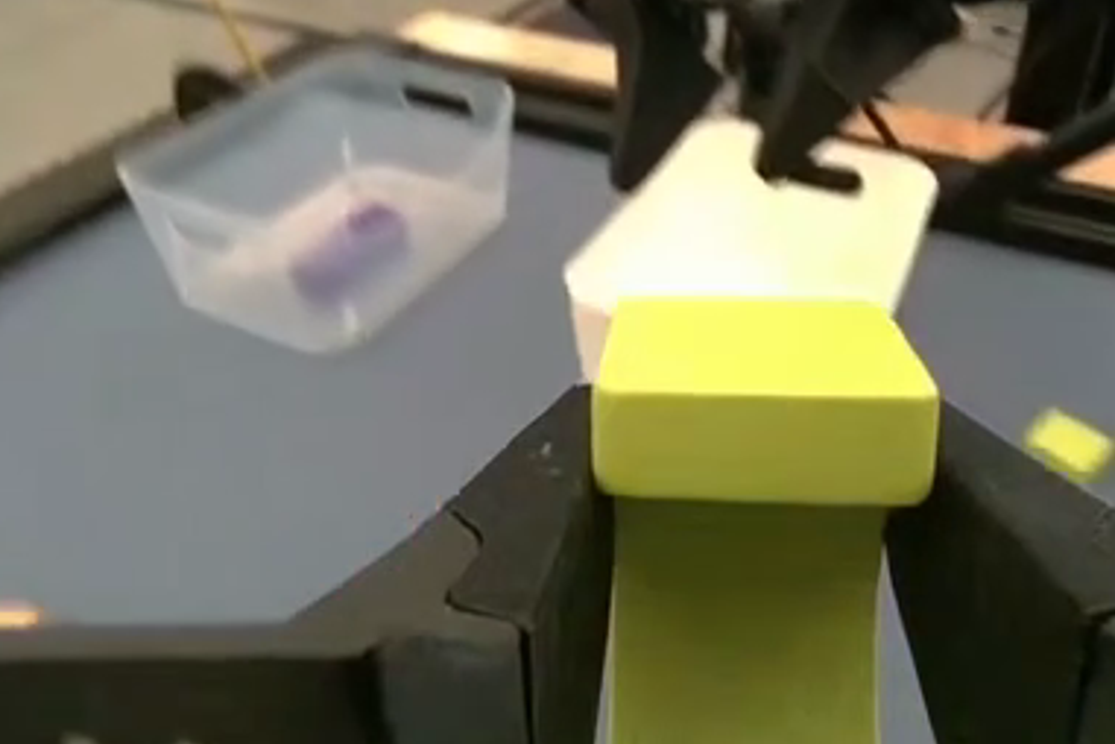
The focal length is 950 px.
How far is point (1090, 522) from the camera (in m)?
0.072
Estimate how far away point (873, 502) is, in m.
0.086
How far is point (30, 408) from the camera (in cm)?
45.5
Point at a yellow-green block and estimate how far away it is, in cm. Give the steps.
Position in the image: (768, 399)
Edge pixels: (596, 395), (938, 407)
Apparent span = √((938 − 596)² + (407 − 395)²) = 342 px
Real span ≈ 3.1 cm
Distance = focal length × real span ÷ apparent span = 950 × 3.1 ÷ 342 = 8.6 cm
